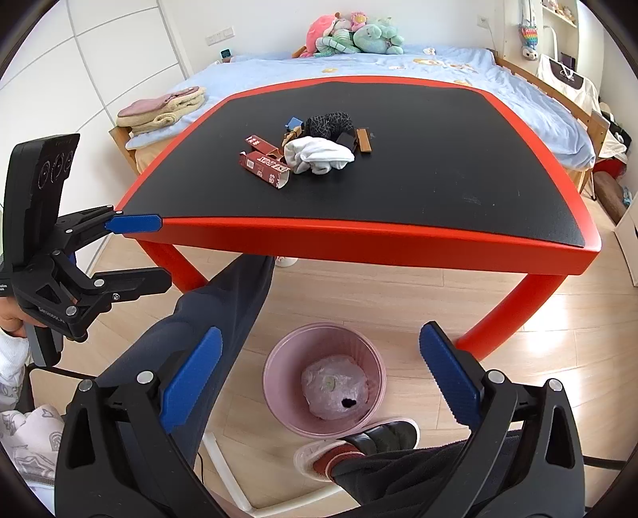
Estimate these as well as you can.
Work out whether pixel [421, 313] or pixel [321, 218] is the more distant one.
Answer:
Pixel [421, 313].
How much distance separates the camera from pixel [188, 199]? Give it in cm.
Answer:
27.0 centimeters.
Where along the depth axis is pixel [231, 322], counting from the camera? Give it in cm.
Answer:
40.8 centimeters.
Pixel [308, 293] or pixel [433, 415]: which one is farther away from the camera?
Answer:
Pixel [308, 293].
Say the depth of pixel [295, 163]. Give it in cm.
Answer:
24.3 centimeters.
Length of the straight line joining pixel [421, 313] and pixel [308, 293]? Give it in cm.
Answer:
32.7 centimeters.
